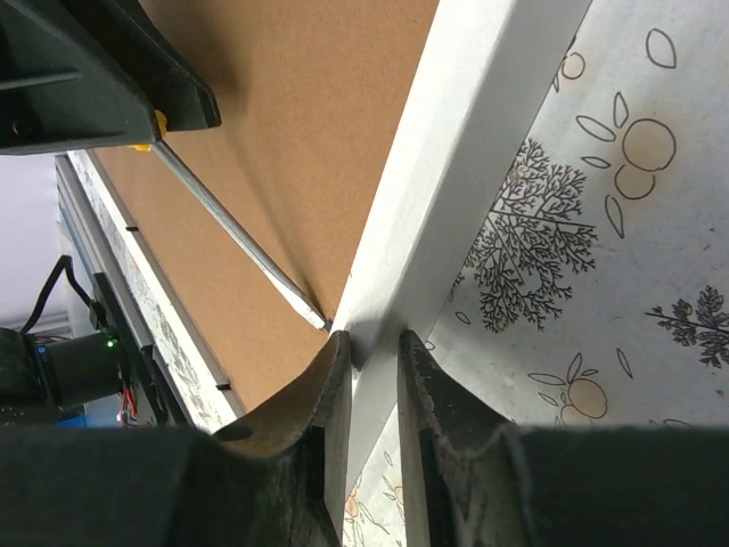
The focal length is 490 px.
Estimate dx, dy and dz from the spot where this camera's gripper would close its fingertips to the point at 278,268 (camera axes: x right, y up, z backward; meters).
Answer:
(-0.034, 0.022, -0.026)

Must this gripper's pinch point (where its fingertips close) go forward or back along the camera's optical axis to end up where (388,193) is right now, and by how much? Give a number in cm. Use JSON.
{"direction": "back", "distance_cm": 2.8}

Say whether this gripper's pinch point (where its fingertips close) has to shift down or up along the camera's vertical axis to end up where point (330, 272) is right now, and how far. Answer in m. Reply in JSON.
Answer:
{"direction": "up", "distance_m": 0.020}

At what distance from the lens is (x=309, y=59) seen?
5.72 inches

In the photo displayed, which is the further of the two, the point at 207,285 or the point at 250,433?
the point at 207,285

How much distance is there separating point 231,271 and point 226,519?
18.5 centimetres

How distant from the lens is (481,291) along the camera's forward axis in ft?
0.452

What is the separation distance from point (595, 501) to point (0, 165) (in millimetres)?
753

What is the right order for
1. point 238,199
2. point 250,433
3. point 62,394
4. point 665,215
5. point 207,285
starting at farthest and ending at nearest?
point 62,394 > point 207,285 > point 238,199 > point 665,215 > point 250,433

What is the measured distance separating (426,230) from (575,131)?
0.133ft

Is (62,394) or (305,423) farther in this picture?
(62,394)

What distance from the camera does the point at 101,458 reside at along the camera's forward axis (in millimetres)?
33

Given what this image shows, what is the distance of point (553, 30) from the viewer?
0.338 feet

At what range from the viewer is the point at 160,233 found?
28.6 cm

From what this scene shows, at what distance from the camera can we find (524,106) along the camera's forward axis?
0.365 ft

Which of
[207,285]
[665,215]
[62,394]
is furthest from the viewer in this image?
[62,394]

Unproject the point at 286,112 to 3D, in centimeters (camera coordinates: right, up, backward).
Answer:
(-2.5, 5.2, -15.9)

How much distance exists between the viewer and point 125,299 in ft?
1.561

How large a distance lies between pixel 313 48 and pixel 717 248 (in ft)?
0.373

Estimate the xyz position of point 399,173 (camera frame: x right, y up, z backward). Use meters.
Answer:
(0.008, 0.024, -0.117)

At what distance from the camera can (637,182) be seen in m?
0.101

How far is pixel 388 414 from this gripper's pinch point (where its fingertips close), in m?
0.044

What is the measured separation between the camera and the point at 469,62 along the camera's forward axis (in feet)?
0.328

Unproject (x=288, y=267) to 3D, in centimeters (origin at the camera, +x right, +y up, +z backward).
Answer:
(-2.7, 0.2, -17.7)

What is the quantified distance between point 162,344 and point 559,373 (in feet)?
1.157

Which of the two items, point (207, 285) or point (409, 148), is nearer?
point (409, 148)
